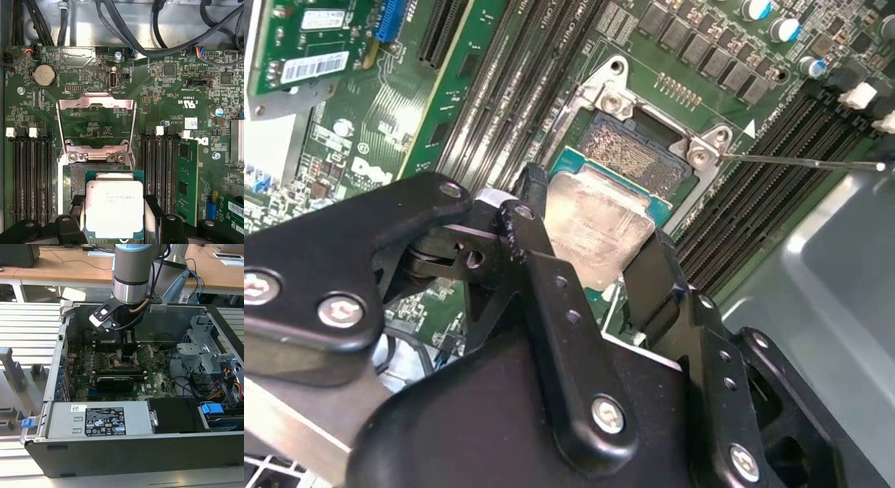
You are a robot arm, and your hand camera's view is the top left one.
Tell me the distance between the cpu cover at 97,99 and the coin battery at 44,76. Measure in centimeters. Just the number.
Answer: 5.5
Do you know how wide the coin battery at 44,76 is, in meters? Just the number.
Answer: 0.020
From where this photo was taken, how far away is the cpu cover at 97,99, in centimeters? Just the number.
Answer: 19.8
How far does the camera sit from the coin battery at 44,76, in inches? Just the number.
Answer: 7.5
